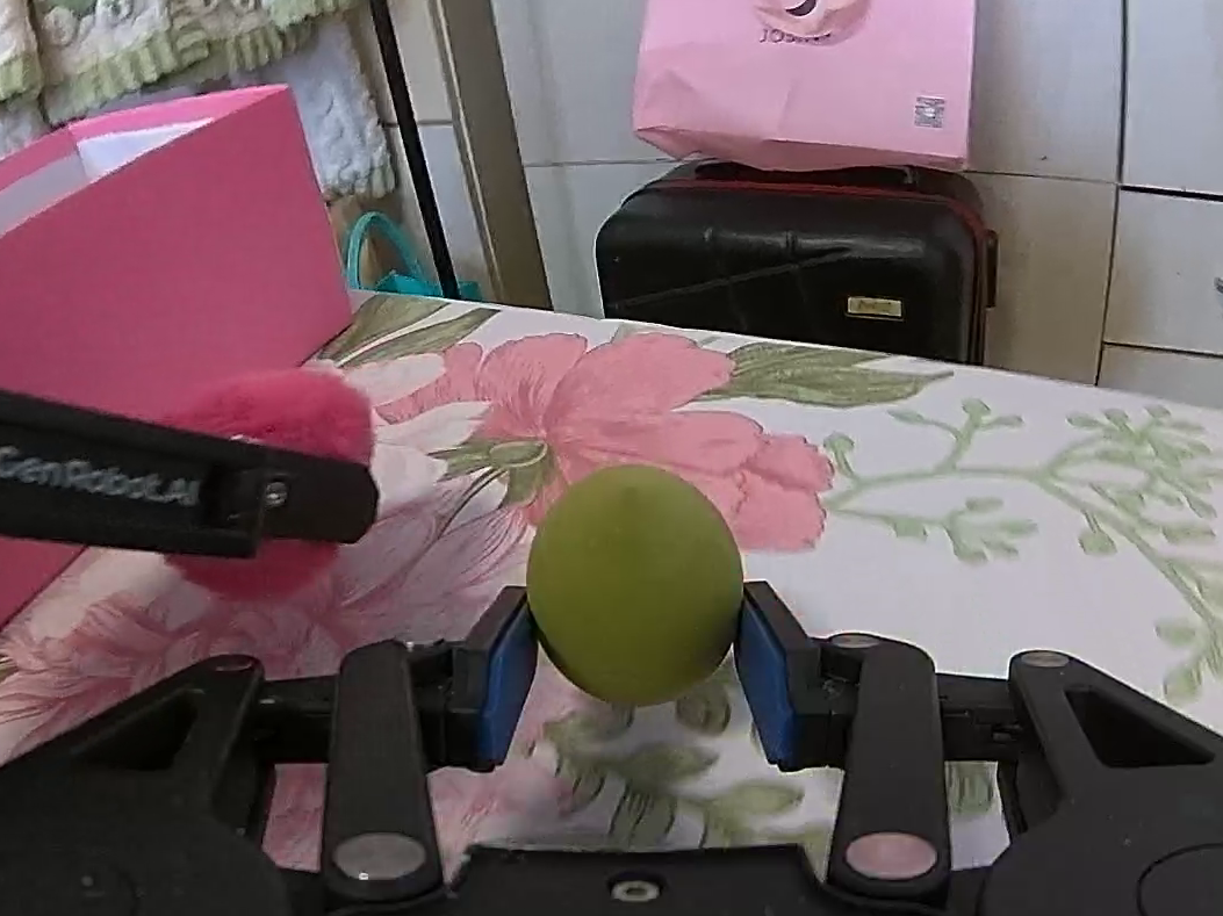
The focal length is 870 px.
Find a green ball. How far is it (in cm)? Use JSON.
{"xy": [634, 565], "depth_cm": 12.5}
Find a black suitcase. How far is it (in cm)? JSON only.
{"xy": [886, 262], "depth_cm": 69.4}
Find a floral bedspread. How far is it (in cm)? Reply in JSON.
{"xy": [964, 513], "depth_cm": 22.1}
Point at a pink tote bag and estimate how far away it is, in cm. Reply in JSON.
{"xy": [808, 21], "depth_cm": 70.2}
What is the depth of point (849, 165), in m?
0.734
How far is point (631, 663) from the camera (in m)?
0.126
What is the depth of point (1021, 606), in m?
0.190
